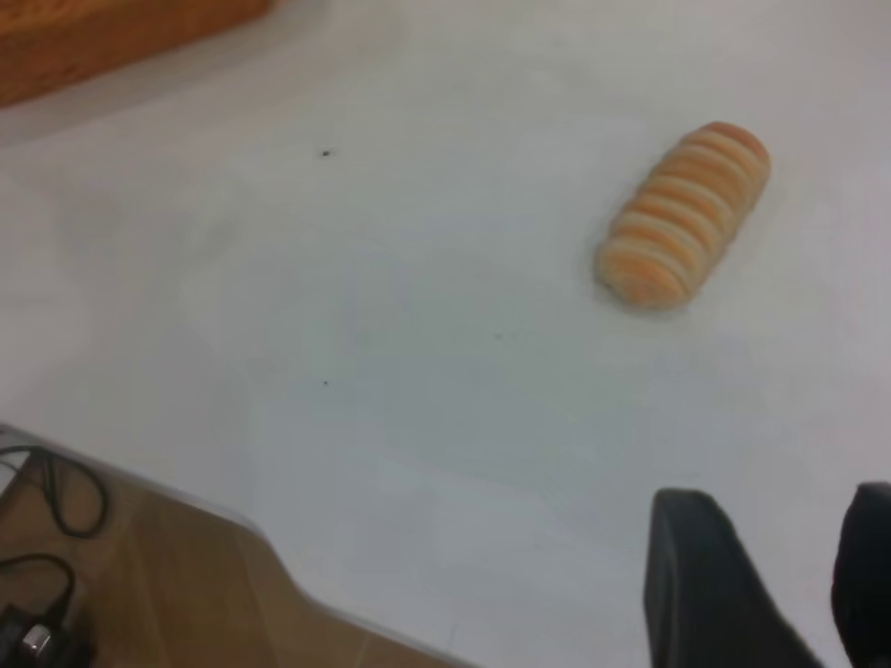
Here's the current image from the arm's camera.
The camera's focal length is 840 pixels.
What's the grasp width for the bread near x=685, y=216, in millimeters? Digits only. 64
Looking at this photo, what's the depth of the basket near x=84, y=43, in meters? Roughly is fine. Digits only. 0.55
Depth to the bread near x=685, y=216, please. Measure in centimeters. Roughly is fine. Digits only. 49
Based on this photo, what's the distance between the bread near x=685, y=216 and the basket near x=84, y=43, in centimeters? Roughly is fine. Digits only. 40
